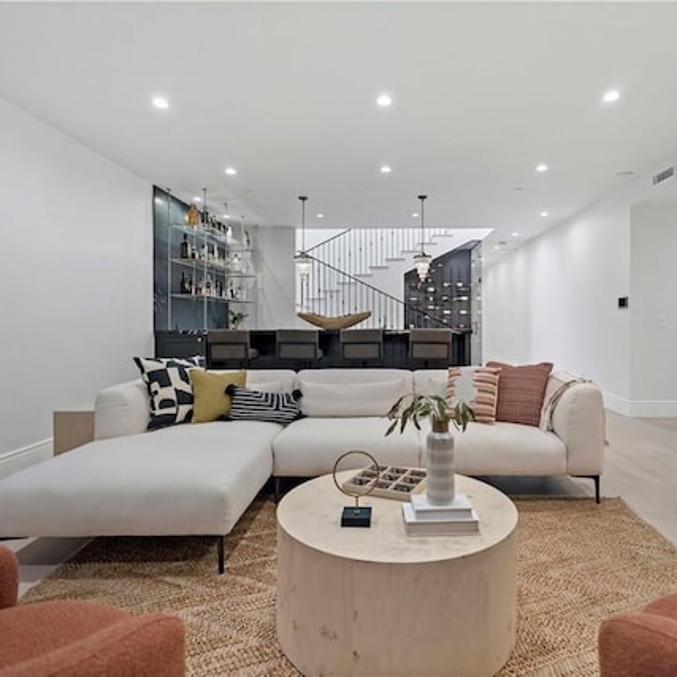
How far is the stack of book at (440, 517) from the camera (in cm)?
166.8
